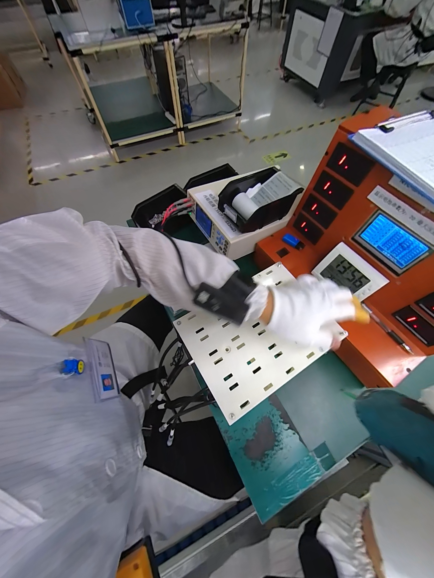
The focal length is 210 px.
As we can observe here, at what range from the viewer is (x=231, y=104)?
2181 mm

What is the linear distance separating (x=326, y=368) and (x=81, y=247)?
0.513m

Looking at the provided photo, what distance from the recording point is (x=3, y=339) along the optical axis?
0.189 m

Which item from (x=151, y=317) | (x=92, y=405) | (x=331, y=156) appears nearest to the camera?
(x=92, y=405)

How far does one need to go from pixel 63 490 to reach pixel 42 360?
0.126m

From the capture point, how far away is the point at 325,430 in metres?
0.418

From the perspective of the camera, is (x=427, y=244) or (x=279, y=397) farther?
(x=279, y=397)

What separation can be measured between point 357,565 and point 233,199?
540mm

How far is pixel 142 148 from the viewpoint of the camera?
83.20 inches

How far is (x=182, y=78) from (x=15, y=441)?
2747 millimetres

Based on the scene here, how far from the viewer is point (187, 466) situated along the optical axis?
1.614ft

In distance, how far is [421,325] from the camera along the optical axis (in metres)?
0.388

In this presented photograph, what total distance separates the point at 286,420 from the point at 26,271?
19.39 inches

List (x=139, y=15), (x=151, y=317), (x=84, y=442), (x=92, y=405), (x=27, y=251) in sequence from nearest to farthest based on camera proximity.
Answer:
(x=27, y=251), (x=84, y=442), (x=92, y=405), (x=151, y=317), (x=139, y=15)

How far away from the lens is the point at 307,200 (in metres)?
0.476

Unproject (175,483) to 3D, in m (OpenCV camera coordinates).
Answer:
(-0.083, 0.389, 0.413)

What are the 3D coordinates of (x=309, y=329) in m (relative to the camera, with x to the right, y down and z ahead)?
(0.124, 0.054, 0.276)

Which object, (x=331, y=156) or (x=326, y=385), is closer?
(x=331, y=156)

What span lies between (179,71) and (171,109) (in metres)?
0.283

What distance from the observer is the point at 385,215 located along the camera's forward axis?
14.51 inches

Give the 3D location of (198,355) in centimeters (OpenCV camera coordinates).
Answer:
(-3.0, 10.6, 32.9)

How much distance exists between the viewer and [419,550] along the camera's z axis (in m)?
0.093

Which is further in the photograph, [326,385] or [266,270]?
[326,385]
